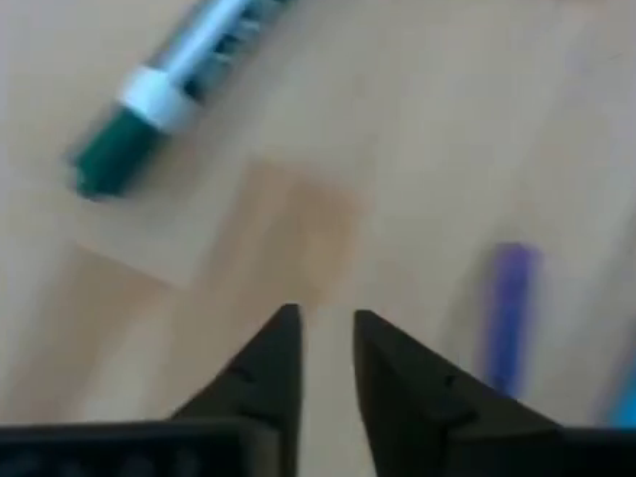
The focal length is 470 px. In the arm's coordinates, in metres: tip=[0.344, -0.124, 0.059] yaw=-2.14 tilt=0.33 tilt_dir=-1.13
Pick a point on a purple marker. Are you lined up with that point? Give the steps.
Purple marker: pixel (510, 313)
Where the gripper would land: (295, 293)
Gap right in the image ≈ 0.077 m
Gap up in the image ≈ -0.010 m
Image right, in the arm's axes = (cos(yaw), sin(yaw)) = (cos(-2.14), sin(-2.14)) = (-0.539, -0.842)
Image up, in the arm's axes = (-sin(yaw), cos(yaw)) = (0.842, -0.539)
Move = gap right × image right + gap up × image up = 0.077 × (-0.539, -0.842) + (-0.010) × (0.842, -0.539) = (-0.050, -0.059) m
Goal = tip + move = (0.344, -0.124) + (-0.050, -0.059) = (0.294, -0.183) m
Distance to move = √((-0.050)² + (-0.059)²) = 0.077 m
Lined up (within 0.02 m)? 0.077 ≥ 0.02, so no
